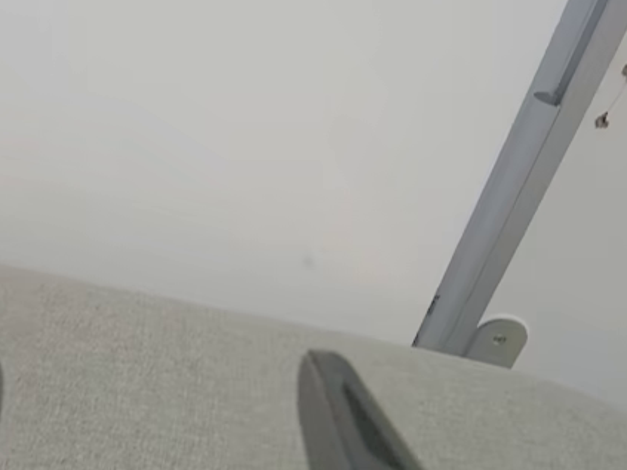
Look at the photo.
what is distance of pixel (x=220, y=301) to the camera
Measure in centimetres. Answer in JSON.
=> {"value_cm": 58.5}
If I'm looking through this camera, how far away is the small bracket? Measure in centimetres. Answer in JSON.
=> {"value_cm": 67.6}
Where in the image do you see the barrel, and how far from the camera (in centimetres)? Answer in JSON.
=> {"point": null, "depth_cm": null}
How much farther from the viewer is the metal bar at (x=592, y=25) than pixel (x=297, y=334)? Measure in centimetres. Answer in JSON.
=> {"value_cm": 10.2}
